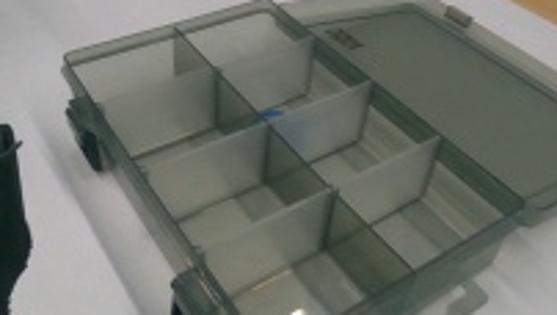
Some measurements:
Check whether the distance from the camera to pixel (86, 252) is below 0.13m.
no
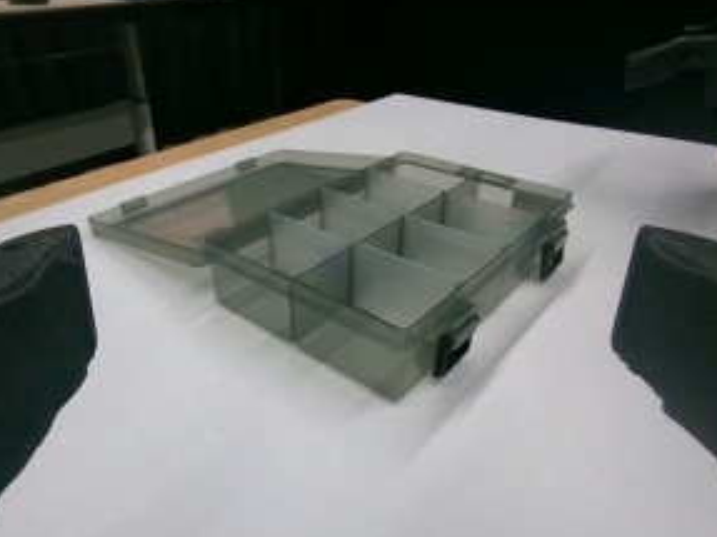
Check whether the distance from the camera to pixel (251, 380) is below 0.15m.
no
